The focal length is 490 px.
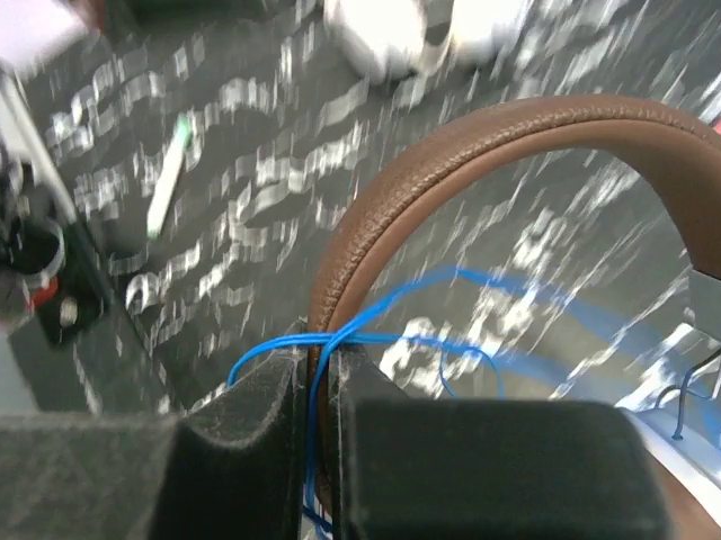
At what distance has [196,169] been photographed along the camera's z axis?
50.3cm

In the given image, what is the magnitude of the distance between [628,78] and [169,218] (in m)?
0.447

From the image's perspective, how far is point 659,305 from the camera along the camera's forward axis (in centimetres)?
36.8

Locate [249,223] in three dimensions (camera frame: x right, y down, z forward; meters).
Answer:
(-0.107, -0.045, 0.469)

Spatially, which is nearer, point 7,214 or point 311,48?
point 7,214

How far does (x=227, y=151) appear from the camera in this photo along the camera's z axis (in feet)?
1.645

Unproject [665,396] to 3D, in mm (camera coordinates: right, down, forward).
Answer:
(216, 90, 349)

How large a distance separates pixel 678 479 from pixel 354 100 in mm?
417

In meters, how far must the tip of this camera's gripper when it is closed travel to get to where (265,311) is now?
0.298

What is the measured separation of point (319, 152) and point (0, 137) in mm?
425

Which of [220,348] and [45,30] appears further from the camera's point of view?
[45,30]

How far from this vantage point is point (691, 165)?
0.422 feet

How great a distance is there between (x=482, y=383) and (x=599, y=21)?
0.348 m

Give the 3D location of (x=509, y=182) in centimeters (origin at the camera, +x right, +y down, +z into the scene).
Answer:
(12.8, -7.5, 42.4)

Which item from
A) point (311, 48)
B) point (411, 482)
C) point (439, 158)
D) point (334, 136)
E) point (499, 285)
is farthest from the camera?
point (311, 48)

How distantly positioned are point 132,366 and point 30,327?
0.135 metres

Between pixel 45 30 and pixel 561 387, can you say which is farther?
pixel 45 30

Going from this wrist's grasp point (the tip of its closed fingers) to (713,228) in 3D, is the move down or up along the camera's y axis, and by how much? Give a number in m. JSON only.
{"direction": "up", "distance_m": 0.031}

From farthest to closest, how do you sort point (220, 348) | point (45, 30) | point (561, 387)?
point (45, 30), point (220, 348), point (561, 387)

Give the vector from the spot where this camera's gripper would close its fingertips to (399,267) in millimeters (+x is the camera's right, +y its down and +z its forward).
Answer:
(45, -22, 273)

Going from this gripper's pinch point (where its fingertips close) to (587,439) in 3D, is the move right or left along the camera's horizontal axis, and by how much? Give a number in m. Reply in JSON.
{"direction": "right", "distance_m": 0.027}

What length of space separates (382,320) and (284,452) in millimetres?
343

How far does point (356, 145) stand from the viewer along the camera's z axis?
1.539 feet

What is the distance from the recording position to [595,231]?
39.5 centimetres

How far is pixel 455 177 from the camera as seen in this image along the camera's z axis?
0.362 feet

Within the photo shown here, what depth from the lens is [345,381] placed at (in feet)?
0.310

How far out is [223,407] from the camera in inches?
3.17
